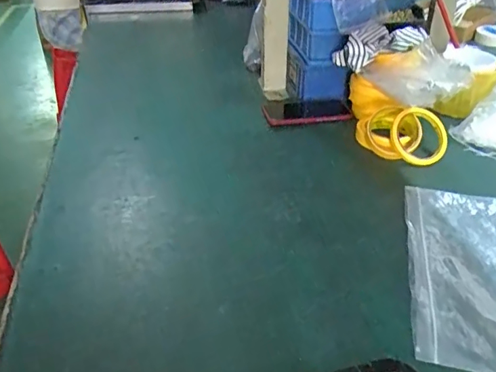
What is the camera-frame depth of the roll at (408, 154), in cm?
76.5
